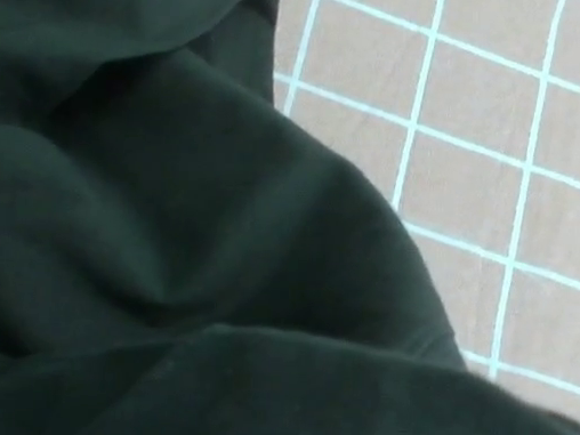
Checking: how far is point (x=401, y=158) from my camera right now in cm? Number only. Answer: 39.9
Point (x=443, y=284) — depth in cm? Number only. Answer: 38.8
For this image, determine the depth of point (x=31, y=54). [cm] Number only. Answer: 30.3
